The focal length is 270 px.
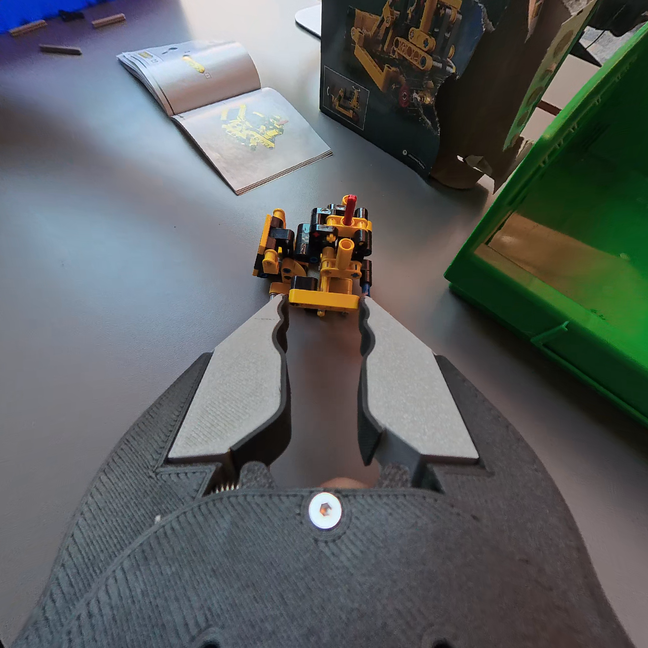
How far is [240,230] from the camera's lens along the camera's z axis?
0.681 ft

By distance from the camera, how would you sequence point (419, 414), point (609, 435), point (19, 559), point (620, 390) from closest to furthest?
point (419, 414), point (19, 559), point (620, 390), point (609, 435)

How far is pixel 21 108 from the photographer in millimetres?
244

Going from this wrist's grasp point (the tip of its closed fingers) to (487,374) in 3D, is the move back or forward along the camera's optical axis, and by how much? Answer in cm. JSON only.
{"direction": "forward", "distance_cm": 2.2}

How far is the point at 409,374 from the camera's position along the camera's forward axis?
0.086 meters

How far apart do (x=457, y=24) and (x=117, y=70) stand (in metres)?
0.327

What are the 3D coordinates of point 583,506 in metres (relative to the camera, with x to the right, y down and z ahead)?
(0.140, 0.099, 0.147)

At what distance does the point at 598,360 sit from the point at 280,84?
0.372 m

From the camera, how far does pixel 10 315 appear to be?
0.542ft

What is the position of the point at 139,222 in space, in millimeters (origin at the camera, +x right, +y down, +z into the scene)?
(-137, -75, 203)

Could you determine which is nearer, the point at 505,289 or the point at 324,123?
the point at 505,289

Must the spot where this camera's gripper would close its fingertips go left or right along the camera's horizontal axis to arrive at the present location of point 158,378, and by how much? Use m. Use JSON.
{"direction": "left", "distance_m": 0.095}

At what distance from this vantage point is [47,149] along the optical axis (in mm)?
226

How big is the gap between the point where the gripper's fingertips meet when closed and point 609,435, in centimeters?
19.1

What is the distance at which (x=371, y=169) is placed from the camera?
250 millimetres

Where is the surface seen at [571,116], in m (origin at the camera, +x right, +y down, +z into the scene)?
(0.120, -0.100, 0.132)

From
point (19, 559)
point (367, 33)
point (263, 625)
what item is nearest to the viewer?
point (263, 625)

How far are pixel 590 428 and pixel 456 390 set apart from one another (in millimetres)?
156

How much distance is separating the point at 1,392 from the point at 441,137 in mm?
355

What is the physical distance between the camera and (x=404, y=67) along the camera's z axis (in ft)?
0.666

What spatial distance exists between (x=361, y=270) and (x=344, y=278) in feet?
0.046

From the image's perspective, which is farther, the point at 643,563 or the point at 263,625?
the point at 643,563

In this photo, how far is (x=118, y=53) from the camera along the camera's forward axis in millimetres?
295

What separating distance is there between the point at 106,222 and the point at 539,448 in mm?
324

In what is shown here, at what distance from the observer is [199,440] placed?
0.215 ft

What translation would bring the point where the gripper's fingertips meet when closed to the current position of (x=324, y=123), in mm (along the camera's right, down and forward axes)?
(1, -187, 121)
